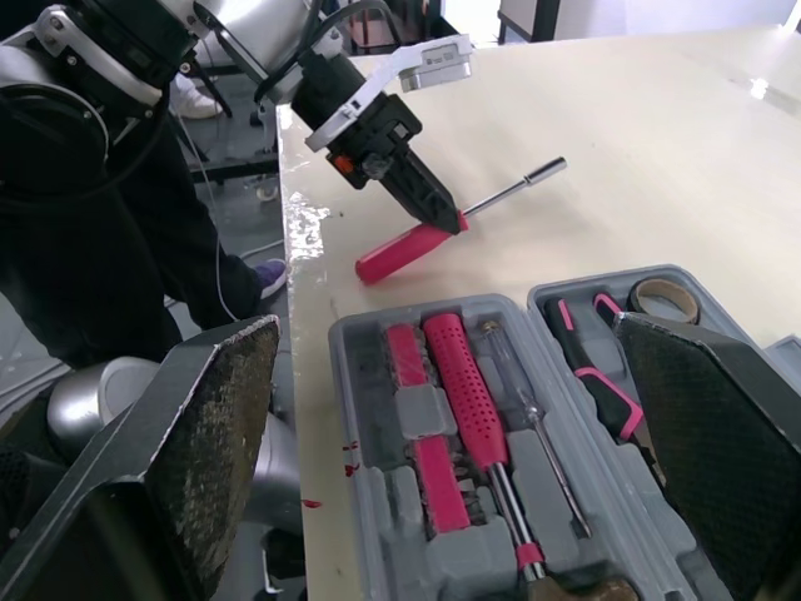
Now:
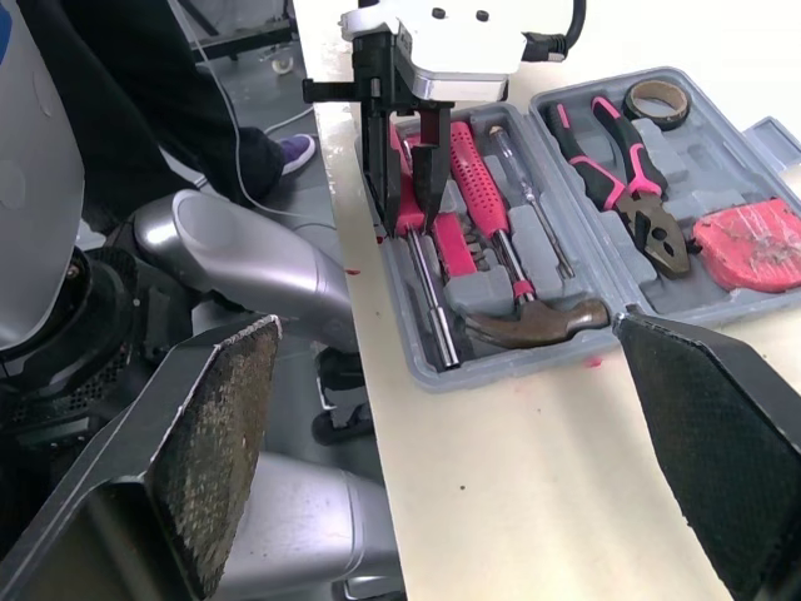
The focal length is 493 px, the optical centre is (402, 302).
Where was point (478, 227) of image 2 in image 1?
[471, 455]
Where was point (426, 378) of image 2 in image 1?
out of view
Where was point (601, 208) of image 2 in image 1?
[617, 439]
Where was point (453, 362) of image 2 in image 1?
out of view
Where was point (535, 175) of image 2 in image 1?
[537, 389]
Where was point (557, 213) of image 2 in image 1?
[566, 444]
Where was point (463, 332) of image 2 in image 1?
out of view
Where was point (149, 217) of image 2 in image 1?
[73, 389]
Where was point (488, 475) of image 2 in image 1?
out of view
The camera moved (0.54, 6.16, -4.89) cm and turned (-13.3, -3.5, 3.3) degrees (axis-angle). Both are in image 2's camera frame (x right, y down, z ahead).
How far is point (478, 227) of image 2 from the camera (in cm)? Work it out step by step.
In image 1: (471, 455)
Lens distortion: small
With the camera's turn undone = (471, 455) rotated by (13.3, 3.5, -3.3) degrees = (504, 332)
Disparity in y = 332 - 227 = 105 px
Pixels from centre = 332 - 302 = 30 px
Depth = (focal length * move down - pixels from centre * move ahead) / disparity = (493 * 6.16 - 30 * (-4.89)) / 105 = (3036.88 - (-146.7)) / 105 = 3183.58 / 105 = 30.3 cm
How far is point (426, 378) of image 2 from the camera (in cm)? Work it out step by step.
In image 1: out of view, so can't triangulate
Estimated depth ~ 24.7 cm
